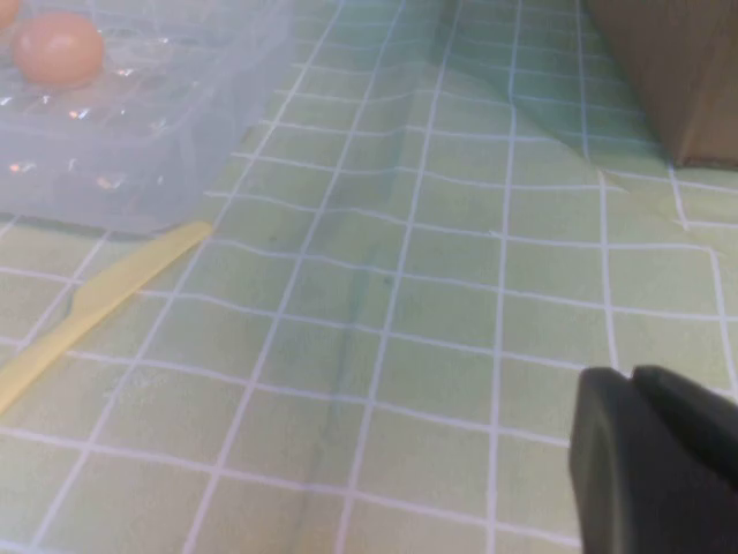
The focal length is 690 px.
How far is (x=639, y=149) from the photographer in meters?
0.41

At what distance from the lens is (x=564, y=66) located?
0.49 meters

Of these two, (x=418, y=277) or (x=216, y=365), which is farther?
(x=418, y=277)

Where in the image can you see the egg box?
(150, 127)

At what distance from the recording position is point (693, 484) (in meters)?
0.08

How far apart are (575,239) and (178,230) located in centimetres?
19.3

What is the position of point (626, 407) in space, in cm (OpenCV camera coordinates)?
(3.7, 1.7, 9.7)

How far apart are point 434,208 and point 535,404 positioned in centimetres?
12.7

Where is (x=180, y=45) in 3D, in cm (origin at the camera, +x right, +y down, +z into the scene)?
(-12.0, -16.0, 46.8)

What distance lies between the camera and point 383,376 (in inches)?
10.87

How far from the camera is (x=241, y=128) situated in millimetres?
390

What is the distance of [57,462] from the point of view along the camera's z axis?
245 mm

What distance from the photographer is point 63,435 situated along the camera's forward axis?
0.830ft

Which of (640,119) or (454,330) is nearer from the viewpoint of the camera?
(454,330)

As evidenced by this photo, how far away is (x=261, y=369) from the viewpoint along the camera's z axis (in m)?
0.28

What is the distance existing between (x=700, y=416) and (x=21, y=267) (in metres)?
0.30

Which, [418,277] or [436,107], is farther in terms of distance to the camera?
[436,107]

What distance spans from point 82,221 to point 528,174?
0.757 feet
